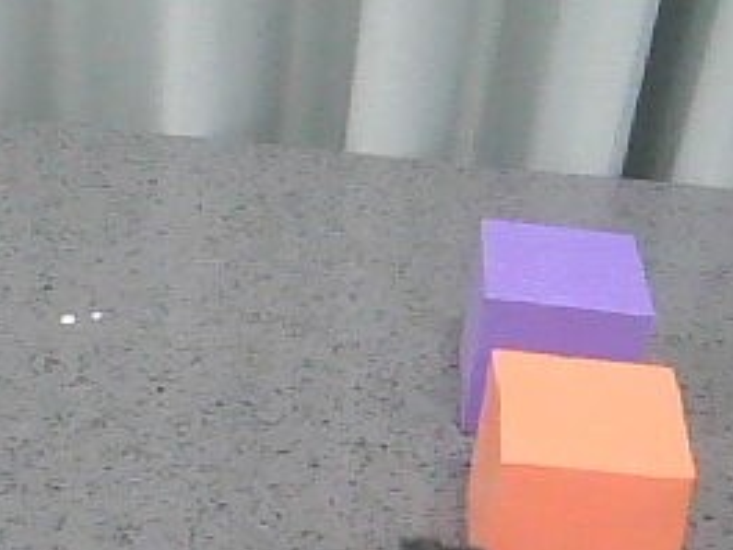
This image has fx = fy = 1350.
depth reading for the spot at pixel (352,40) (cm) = 70
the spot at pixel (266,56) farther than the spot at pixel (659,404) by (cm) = 28
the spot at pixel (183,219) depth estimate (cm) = 62
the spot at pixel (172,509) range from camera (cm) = 45
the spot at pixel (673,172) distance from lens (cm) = 73
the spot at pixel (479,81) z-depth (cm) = 70
